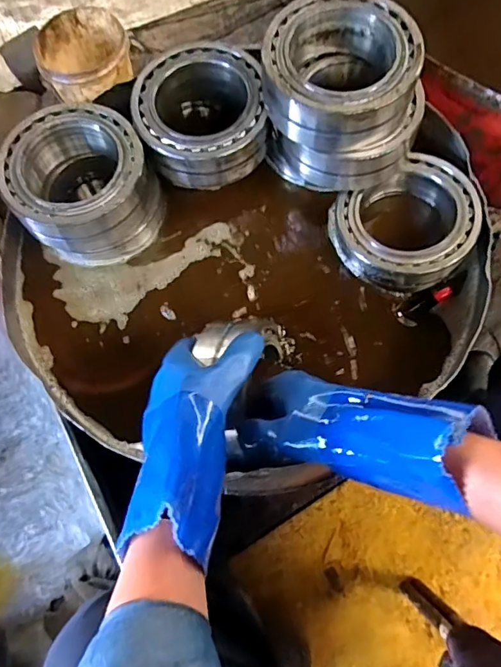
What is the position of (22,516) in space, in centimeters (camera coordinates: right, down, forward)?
(-31.1, 24.9, 67.4)

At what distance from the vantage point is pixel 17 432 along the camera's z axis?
2.333 feet

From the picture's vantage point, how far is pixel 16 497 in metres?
0.676

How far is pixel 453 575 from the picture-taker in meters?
0.754

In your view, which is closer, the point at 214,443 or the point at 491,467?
the point at 491,467

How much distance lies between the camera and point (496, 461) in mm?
347

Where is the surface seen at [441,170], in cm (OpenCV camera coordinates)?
(22.2, -19.0, 58.2)

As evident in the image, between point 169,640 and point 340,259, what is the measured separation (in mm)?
432

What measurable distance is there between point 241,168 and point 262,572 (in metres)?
0.572

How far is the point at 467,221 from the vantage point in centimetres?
56.3

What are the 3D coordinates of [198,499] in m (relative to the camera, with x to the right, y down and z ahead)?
(-0.038, 0.121, 0.360)

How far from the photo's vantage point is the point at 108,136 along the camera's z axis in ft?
1.813

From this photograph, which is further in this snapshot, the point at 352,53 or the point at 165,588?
the point at 352,53

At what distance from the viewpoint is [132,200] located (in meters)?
0.582

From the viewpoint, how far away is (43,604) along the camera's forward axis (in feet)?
2.091

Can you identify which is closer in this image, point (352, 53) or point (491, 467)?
point (491, 467)

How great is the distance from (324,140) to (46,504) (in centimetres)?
58.9

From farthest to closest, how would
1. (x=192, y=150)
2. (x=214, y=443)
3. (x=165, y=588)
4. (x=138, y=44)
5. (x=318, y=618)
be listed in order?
(x=138, y=44)
(x=318, y=618)
(x=192, y=150)
(x=214, y=443)
(x=165, y=588)

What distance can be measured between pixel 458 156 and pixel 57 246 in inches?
19.12

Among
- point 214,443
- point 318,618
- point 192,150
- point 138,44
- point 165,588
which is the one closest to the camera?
point 165,588

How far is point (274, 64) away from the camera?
0.504 metres

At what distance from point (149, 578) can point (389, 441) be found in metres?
0.193

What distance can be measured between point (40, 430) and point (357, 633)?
21.47 inches
